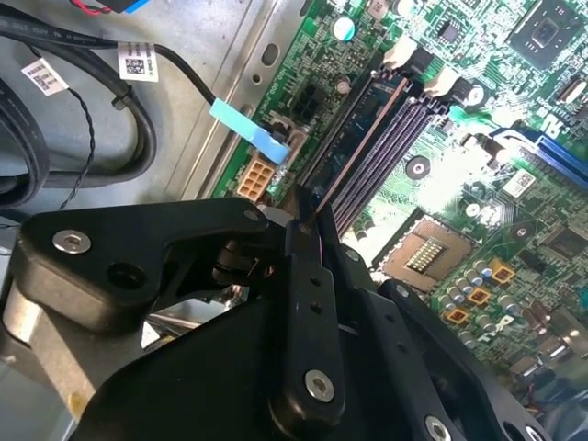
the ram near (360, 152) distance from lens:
16.2 centimetres.
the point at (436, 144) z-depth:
16.8 centimetres.
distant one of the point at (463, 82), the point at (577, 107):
The point at (577, 107).
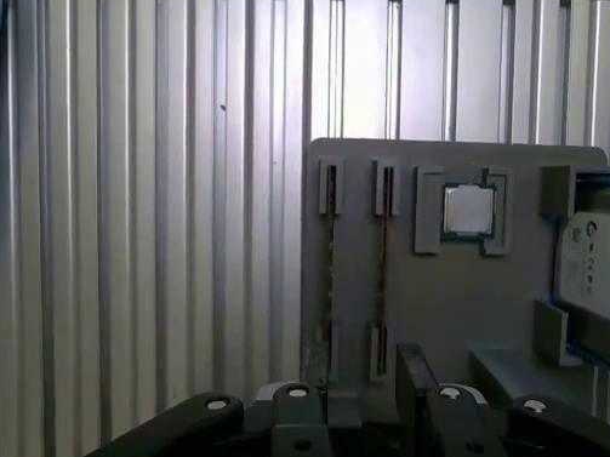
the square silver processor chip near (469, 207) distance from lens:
30.8 centimetres.
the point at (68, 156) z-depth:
33.1 centimetres.
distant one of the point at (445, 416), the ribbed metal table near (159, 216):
The ribbed metal table near (159, 216).
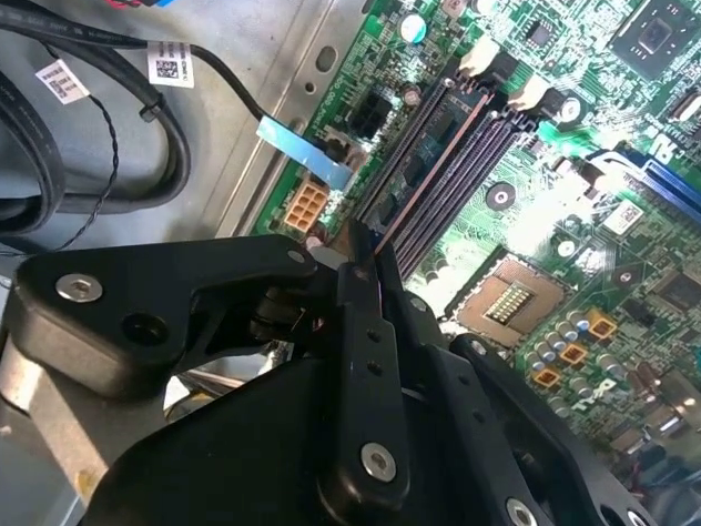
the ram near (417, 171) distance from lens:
16.5 centimetres.
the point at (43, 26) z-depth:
12.7 centimetres.
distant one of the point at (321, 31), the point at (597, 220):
The point at (597, 220).
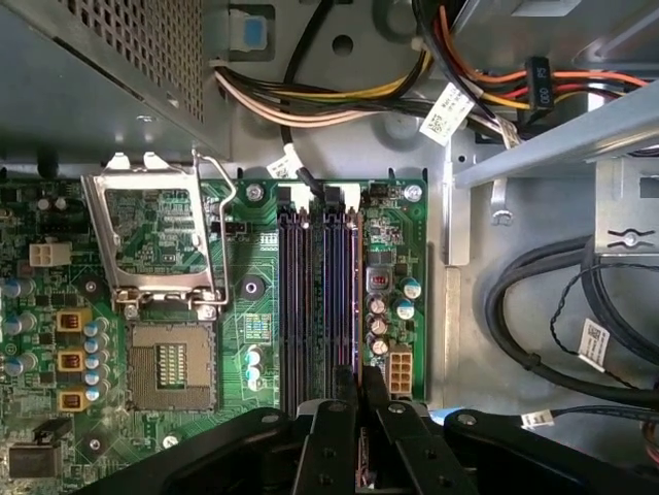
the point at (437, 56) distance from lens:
13.7 centimetres.
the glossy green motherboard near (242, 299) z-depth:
18.7 centimetres.
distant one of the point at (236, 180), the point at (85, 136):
The point at (236, 180).
